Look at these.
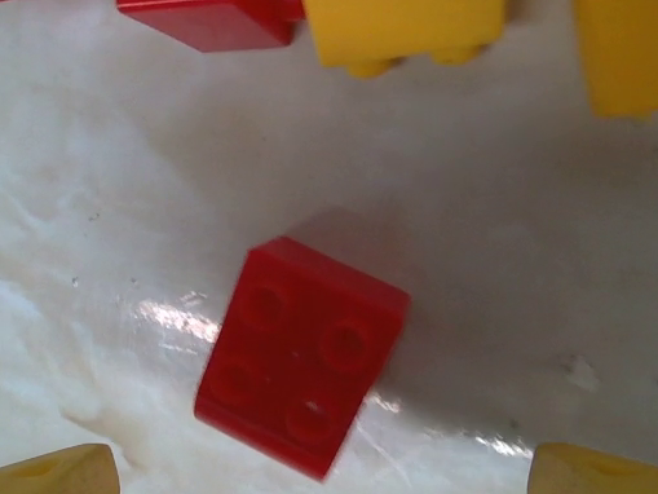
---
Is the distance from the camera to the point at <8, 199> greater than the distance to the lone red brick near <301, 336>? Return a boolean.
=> true
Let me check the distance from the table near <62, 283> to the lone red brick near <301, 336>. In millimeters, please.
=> In the real scene, the table near <62, 283> and the lone red brick near <301, 336> are separated by 71 millimeters, point to point.
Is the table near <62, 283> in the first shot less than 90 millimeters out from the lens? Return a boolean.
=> false
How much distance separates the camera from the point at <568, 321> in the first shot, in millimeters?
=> The point at <568, 321> in the first shot sits 103 millimeters from the camera.
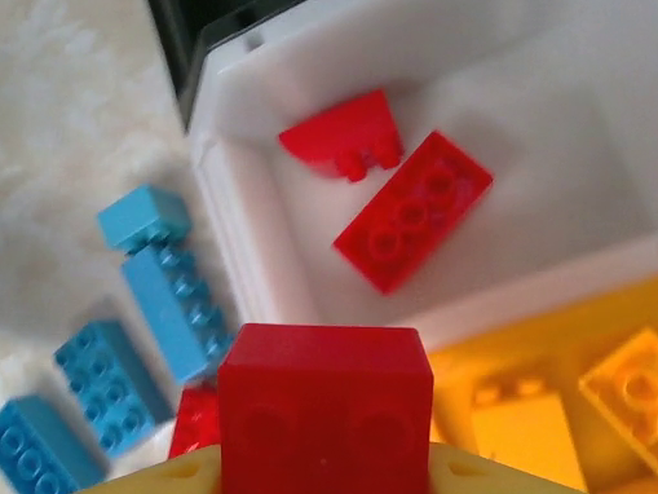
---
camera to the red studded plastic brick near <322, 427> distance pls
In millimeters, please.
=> The distance from the camera to the red studded plastic brick near <322, 427> comes out to 75 millimeters.
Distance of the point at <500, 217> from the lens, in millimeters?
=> In this image, the depth of the point at <500, 217> is roughly 221 millimeters.
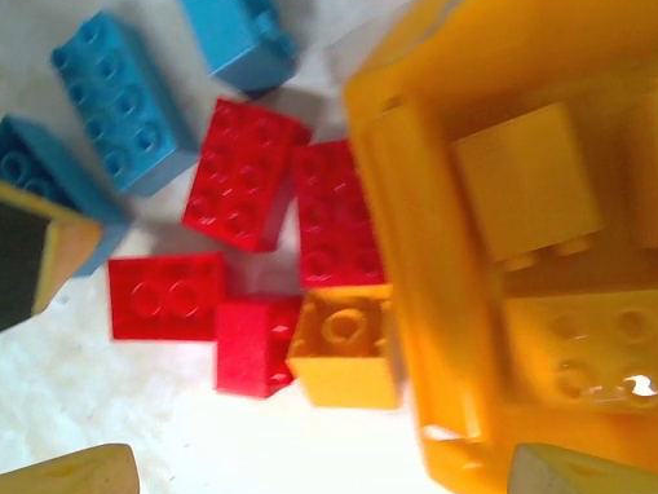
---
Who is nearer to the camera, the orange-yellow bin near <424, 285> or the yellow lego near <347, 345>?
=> Between the orange-yellow bin near <424, 285> and the yellow lego near <347, 345>, the one more in the foreground is the orange-yellow bin.
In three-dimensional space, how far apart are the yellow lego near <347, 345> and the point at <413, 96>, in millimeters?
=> A string stretched from the yellow lego near <347, 345> to the point at <413, 96> would measure 78 millimeters.
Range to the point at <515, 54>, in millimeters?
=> The depth of the point at <515, 54> is 132 millimeters.
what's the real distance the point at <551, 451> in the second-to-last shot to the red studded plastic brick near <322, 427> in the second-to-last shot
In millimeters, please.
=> The 3D distance between the point at <551, 451> in the second-to-last shot and the red studded plastic brick near <322, 427> in the second-to-last shot comes to 133 millimeters.
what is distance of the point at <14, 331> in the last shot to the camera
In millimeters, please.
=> The point at <14, 331> in the last shot appears at a camera distance of 236 millimeters.
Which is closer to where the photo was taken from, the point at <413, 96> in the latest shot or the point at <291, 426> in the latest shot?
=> Weighing the point at <413, 96> in the latest shot against the point at <291, 426> in the latest shot for camera distance, the nearer is the point at <413, 96> in the latest shot.
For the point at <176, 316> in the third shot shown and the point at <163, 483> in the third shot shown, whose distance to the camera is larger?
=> Depth comparison of the point at <176, 316> in the third shot shown and the point at <163, 483> in the third shot shown: the farther is the point at <163, 483> in the third shot shown.
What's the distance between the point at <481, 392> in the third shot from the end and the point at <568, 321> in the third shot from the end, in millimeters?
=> The point at <481, 392> in the third shot from the end and the point at <568, 321> in the third shot from the end sit about 23 millimeters from each other.
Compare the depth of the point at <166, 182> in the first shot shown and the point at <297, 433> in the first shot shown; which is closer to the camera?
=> Comparing the point at <166, 182> in the first shot shown with the point at <297, 433> in the first shot shown, the nearer to the camera is the point at <297, 433> in the first shot shown.
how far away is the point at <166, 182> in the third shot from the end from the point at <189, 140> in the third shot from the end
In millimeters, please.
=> The distance of the point at <189, 140> in the third shot from the end from the point at <166, 182> in the third shot from the end is about 11 millimeters.
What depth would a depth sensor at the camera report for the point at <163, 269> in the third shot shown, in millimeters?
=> The z-distance from the camera to the point at <163, 269> in the third shot shown is 185 millimeters.
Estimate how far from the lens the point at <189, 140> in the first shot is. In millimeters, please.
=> The picture puts the point at <189, 140> in the first shot at a depth of 114 millimeters.
